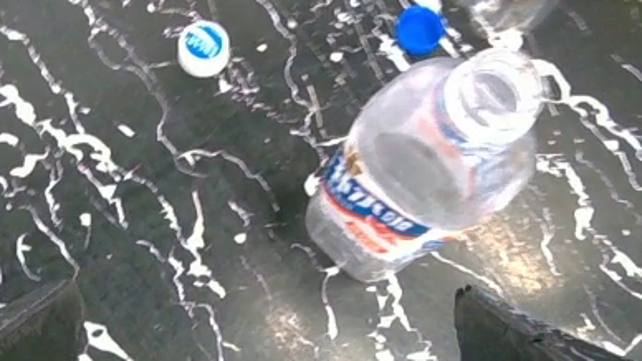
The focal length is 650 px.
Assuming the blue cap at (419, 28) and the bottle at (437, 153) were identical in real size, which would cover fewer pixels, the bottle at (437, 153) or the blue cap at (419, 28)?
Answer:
The blue cap.
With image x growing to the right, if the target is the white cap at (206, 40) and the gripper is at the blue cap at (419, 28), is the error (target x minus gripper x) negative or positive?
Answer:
Negative.
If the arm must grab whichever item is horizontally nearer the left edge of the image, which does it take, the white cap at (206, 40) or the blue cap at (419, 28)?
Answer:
The white cap.
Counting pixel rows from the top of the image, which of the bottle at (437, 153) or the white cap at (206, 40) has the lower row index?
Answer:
The white cap.
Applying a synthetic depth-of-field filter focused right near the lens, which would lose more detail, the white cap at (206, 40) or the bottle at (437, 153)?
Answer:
The white cap.
